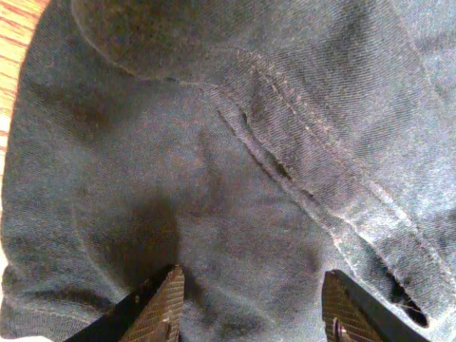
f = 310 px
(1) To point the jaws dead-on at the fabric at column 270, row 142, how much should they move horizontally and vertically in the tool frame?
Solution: right 0.6cm; up 3.5cm
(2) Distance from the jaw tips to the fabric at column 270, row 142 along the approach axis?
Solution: 2.8cm
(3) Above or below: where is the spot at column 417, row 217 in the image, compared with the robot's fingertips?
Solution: above
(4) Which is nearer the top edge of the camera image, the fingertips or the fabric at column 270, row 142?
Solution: the fabric at column 270, row 142
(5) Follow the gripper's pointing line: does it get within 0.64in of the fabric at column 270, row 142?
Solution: no
